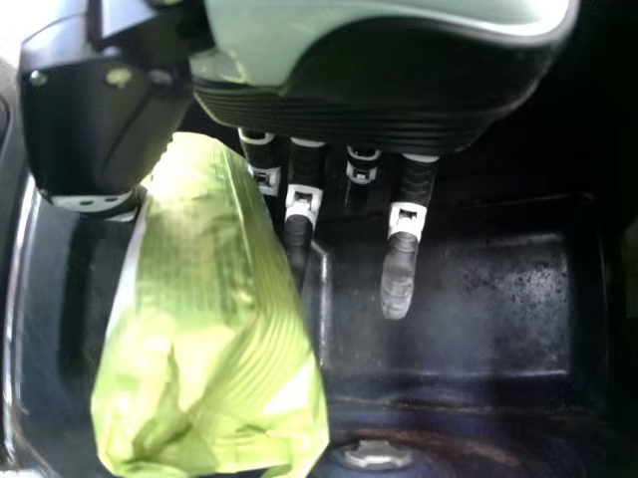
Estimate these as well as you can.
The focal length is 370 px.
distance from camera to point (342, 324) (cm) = 38
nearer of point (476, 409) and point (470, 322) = point (476, 409)
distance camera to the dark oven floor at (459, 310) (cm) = 32
